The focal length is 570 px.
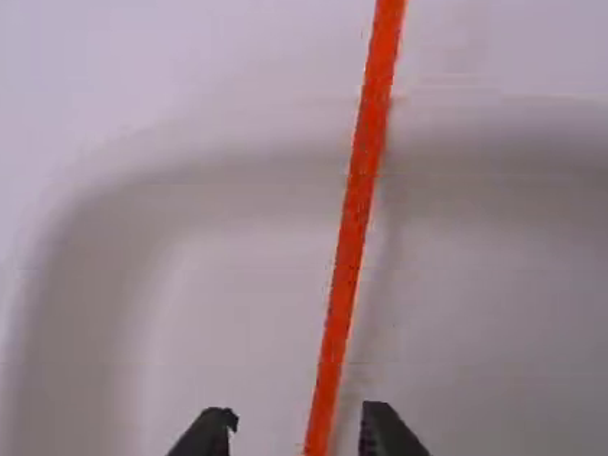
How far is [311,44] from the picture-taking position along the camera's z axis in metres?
0.19

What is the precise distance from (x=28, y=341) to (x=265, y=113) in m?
0.10

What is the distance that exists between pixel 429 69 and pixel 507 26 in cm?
2.4

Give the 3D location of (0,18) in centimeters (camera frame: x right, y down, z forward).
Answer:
(-14.0, -9.7, 25.7)

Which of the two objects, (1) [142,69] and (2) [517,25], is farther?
(1) [142,69]

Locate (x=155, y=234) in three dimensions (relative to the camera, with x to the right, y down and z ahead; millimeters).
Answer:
(-47, 2, 178)

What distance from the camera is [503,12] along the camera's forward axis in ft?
0.53

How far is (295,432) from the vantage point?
0.16 meters

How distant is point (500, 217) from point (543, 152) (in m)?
0.02

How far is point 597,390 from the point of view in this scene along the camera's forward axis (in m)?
0.13

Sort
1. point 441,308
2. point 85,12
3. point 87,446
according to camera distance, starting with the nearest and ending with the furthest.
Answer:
point 441,308 < point 87,446 < point 85,12

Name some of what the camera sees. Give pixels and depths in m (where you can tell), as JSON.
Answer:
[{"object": "fastened red cable tie", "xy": [357, 211]}, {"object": "white bowl", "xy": [91, 309], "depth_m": 0.173}]

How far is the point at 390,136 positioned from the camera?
5.06 inches

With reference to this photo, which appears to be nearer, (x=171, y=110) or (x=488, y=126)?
(x=488, y=126)

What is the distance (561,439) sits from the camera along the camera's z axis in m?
0.13

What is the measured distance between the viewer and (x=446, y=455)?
0.459 ft

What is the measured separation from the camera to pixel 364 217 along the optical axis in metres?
0.16

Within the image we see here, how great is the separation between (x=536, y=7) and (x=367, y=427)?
0.13 m
